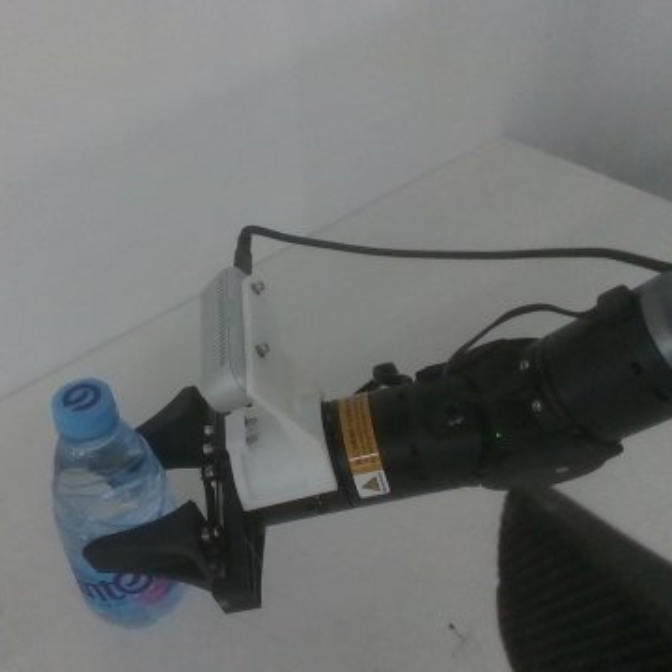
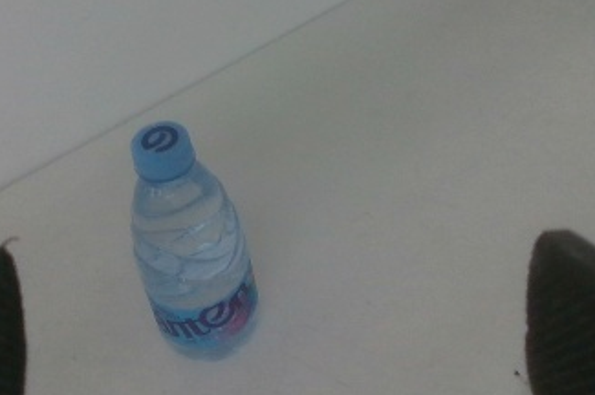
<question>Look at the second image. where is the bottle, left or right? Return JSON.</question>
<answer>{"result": "left"}</answer>
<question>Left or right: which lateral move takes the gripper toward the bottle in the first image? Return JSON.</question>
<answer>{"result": "left"}</answer>
